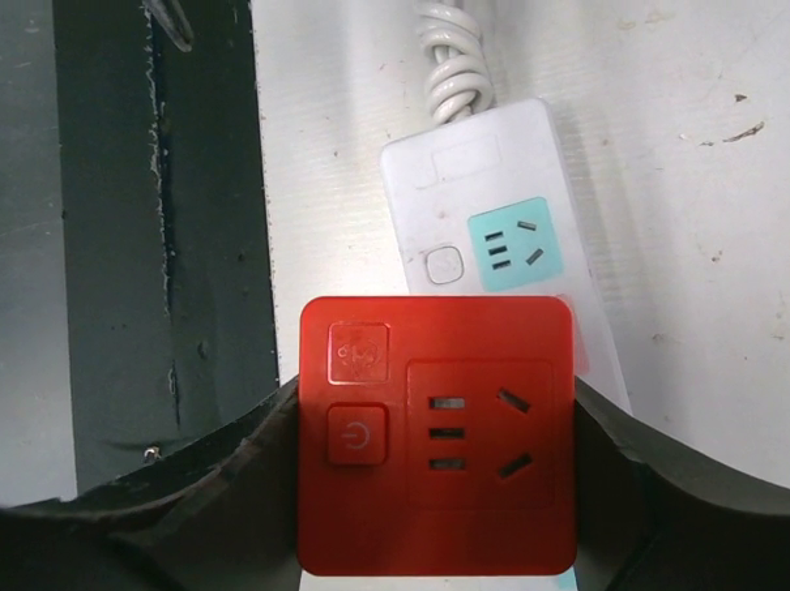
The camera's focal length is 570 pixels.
Suppose the red plug at (438, 381) and the white power strip at (479, 196) were shifted, keeping their distances from the camera, so it looked straight through both. Which would be in front, the red plug at (438, 381) or the white power strip at (479, 196)?
the red plug
When handing tools across in bottom-to-top image order, which of the red plug at (438, 381) or the white power strip at (479, 196) passes over last?
the white power strip
If a lamp at the camera lit two equally pale objects, which would get less light, the red plug at (438, 381) or the white power strip at (479, 196)?
the white power strip
